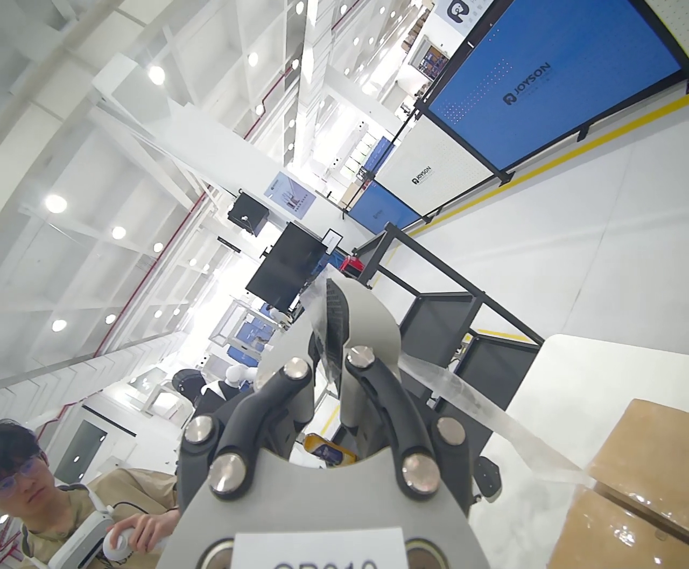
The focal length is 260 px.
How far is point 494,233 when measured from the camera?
212.1 cm

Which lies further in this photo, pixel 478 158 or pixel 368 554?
pixel 478 158

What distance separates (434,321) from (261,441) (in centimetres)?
92.3

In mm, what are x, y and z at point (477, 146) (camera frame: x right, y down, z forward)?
(1231, -1231, 2302)

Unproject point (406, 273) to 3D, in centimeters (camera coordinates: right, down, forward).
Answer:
(78.2, -8.3, 318.2)

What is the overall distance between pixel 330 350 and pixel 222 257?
5867 millimetres

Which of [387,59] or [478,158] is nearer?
[478,158]

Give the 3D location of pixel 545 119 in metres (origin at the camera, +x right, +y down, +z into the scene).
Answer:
(1.502, -1.203, 1.797)

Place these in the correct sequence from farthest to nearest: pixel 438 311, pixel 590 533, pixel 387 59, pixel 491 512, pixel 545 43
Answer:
pixel 387 59 > pixel 545 43 > pixel 438 311 > pixel 491 512 > pixel 590 533

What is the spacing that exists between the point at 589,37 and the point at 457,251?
168.1cm

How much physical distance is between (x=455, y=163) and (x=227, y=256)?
4598 millimetres

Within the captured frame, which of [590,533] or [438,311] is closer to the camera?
[590,533]

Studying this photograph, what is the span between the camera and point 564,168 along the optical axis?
1.802 meters

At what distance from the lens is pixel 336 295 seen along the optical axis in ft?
0.371

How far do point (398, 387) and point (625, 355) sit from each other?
666 millimetres

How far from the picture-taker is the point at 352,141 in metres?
5.320

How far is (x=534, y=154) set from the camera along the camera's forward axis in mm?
2083

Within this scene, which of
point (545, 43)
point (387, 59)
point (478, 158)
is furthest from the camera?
point (387, 59)

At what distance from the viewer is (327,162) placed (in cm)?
548.0

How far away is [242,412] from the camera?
0.067 m

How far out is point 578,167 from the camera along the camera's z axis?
5.518 feet

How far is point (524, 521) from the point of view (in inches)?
17.85

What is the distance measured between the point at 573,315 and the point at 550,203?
3.212 ft
